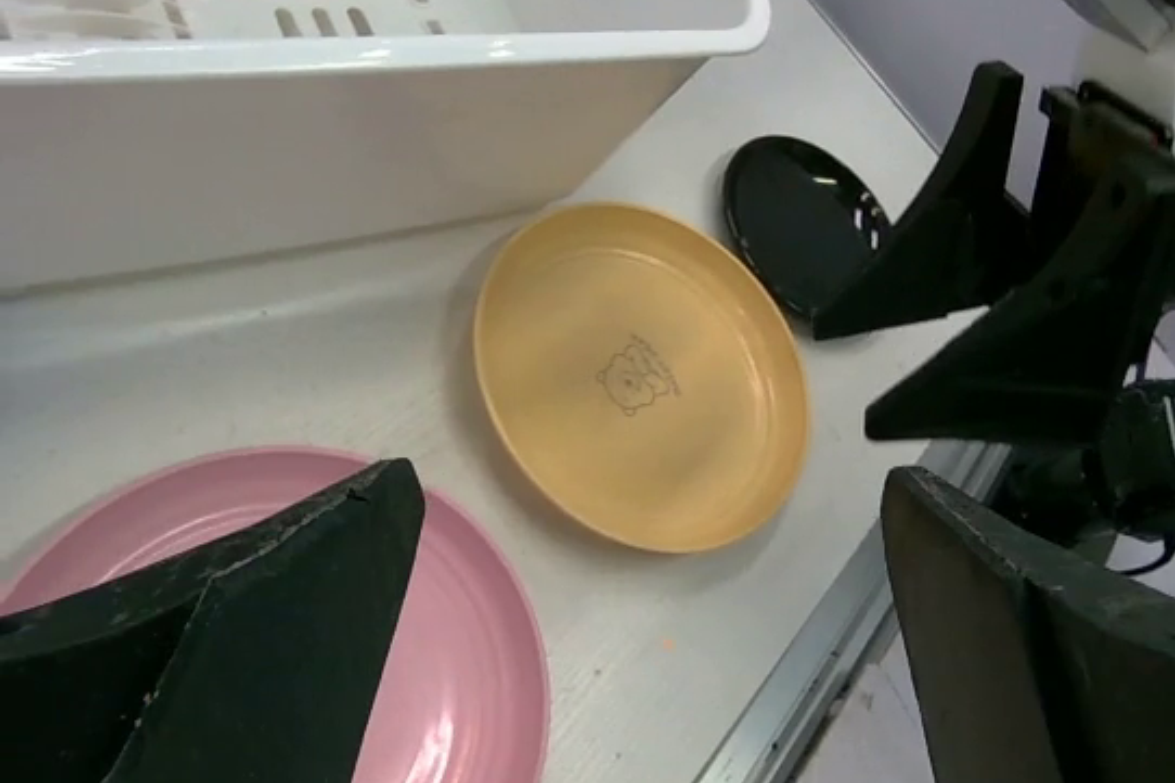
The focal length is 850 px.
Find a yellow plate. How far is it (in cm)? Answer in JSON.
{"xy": [638, 363], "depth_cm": 47.3}
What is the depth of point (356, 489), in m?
0.127
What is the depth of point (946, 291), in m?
0.353
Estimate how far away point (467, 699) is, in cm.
35.9
